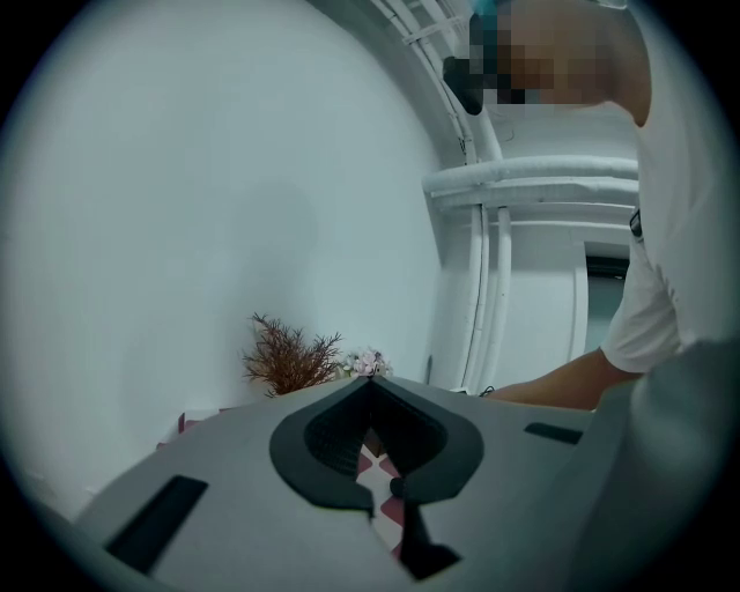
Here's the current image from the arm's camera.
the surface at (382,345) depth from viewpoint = 0.84 m.
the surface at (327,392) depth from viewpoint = 0.09 m.
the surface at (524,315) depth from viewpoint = 0.98 m.
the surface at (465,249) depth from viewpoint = 1.33 m.
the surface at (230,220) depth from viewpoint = 0.34 m.
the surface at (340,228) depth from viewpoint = 0.60 m.
